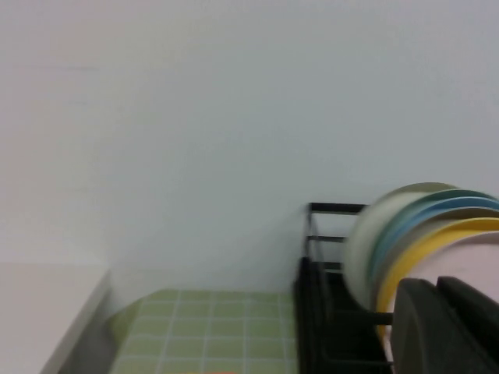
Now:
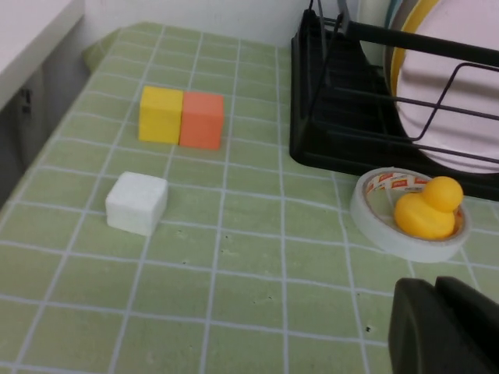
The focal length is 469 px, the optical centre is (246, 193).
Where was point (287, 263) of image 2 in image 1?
out of view
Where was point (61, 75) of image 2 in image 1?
[90, 345]
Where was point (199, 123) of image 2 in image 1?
out of view
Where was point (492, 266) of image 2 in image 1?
out of view
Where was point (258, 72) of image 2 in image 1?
[265, 327]
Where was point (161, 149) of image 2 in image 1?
out of view
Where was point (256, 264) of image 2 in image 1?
out of view
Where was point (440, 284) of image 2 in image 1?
on the gripper
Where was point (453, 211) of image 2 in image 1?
out of view
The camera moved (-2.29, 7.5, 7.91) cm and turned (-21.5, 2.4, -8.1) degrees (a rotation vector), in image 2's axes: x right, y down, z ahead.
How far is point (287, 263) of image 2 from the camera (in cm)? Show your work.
Match in image 1: out of view, so can't triangulate
Depth by eye: about 30.6 cm
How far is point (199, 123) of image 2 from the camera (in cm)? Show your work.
Match in image 1: out of view, so can't triangulate
Depth by eye: about 37.7 cm
